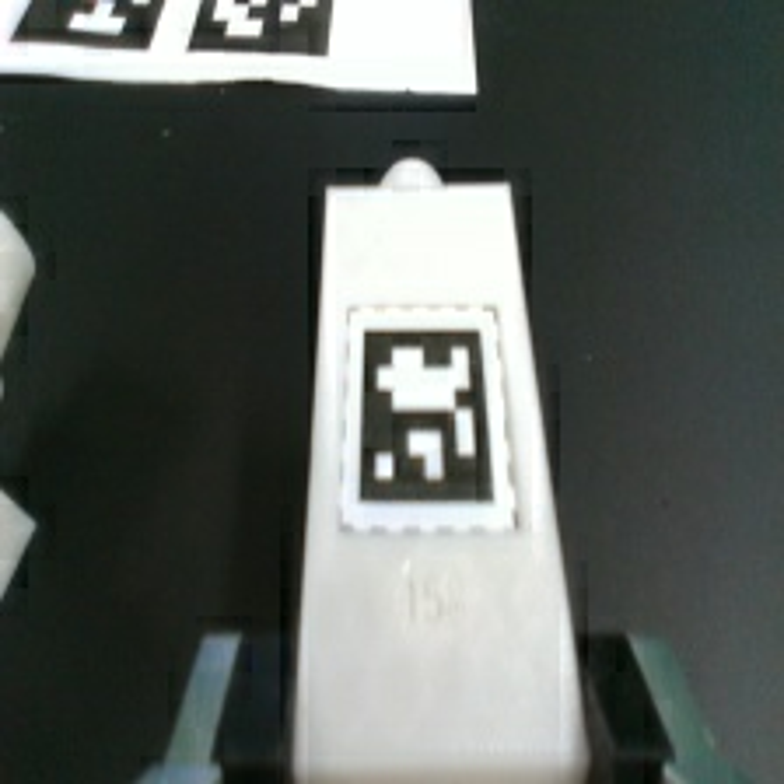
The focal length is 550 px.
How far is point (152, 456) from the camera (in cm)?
12.5
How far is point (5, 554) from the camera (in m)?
0.111
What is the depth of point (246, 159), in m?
0.167
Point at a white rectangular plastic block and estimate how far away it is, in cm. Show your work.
Pixel: (435, 642)
Edge pixels: (313, 477), (547, 477)
Size in the image = 547 - 313 = 234 px
True size: about 3.1 cm
Depth = focal length * true size / size in the image = 550 * 3.1 / 234 = 7.3 cm
